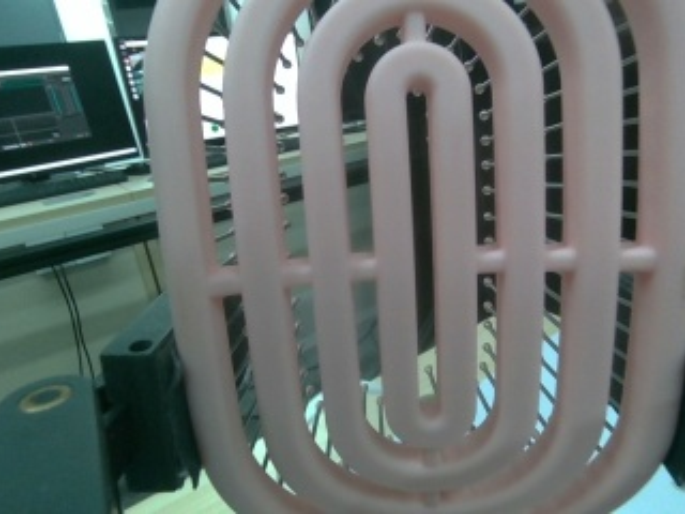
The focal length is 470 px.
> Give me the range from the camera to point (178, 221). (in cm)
6.3 cm
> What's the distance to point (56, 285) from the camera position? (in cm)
122.3 cm
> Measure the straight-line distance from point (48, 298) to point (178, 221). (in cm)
137.0 cm
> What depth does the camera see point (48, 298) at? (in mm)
1219 mm
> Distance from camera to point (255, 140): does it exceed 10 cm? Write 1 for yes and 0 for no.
0
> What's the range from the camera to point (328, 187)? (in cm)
6.3 cm
